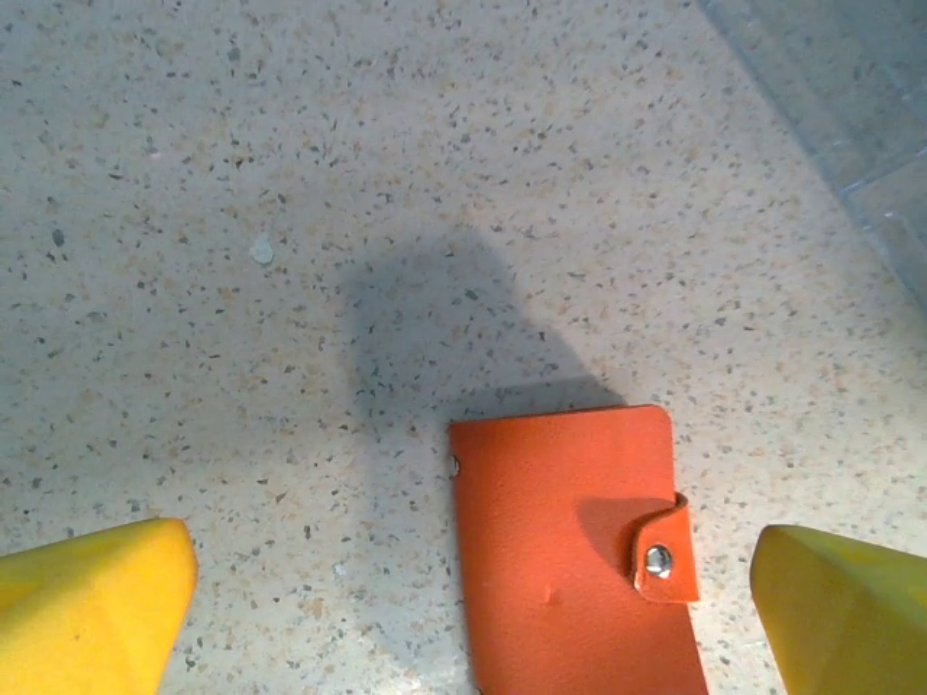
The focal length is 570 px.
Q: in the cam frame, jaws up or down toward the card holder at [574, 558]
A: Down.
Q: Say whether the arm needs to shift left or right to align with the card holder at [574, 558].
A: Right.
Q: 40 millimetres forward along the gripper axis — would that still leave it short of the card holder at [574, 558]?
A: Yes.
